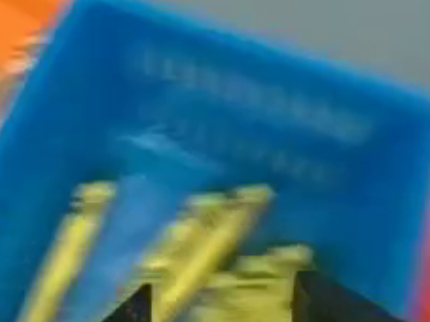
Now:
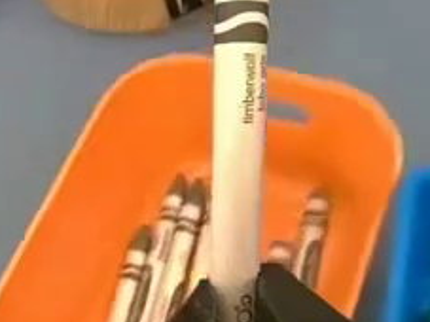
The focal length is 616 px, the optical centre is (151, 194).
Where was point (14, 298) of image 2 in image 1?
out of view
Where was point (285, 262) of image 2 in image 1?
out of view
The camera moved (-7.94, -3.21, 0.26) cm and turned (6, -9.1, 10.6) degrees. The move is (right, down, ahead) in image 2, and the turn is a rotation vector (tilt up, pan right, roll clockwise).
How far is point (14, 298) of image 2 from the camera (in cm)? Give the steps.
In image 1: out of view, so can't triangulate
Estimated depth ≈ 19.9 cm
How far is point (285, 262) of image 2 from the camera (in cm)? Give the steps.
In image 1: out of view, so can't triangulate
Estimated depth ≈ 23.2 cm
